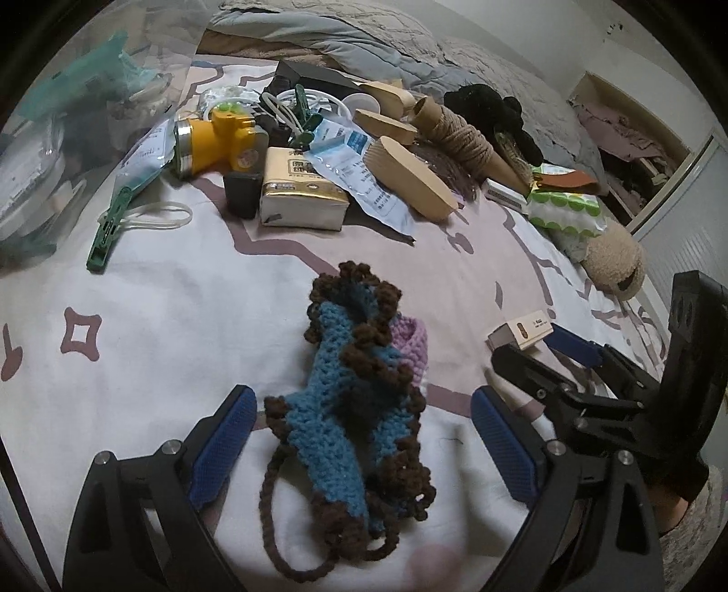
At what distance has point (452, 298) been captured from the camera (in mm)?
171

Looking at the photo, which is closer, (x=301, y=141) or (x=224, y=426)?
(x=224, y=426)

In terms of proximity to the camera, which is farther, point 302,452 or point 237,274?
point 237,274

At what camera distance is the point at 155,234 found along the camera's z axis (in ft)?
0.415

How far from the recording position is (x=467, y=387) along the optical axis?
0.135 metres

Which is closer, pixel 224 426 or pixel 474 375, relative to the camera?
pixel 224 426

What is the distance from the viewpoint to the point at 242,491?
0.258 ft

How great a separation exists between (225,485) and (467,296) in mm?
171

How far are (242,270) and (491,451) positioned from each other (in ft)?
0.465

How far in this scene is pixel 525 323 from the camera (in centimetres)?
15.6

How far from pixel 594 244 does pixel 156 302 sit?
0.493m

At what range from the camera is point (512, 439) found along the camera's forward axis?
7.1 cm

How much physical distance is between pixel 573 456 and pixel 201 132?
263 millimetres

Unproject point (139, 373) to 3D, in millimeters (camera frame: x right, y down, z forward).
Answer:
(-92, 26, 87)

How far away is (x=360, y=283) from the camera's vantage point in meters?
0.099

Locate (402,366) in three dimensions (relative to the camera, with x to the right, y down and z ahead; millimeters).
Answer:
(13, 18, 89)

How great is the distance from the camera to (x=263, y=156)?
0.180m

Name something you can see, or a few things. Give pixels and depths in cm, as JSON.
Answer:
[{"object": "bed", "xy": [159, 319], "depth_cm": 10.4}, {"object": "crocheted pouch", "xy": [364, 401], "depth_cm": 9.0}]
